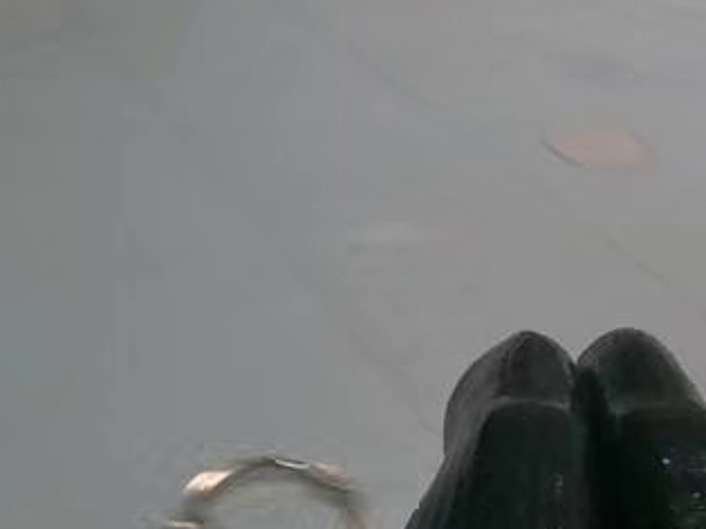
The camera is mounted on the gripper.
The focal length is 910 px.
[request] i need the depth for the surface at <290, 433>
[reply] That's 23.4 centimetres.
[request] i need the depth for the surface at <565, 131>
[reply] That's 41.4 centimetres.
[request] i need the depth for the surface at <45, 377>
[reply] That's 25.2 centimetres.
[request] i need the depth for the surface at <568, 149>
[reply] That's 39.7 centimetres.
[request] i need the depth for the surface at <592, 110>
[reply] That's 43.7 centimetres.
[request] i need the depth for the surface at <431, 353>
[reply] That's 26.7 centimetres.
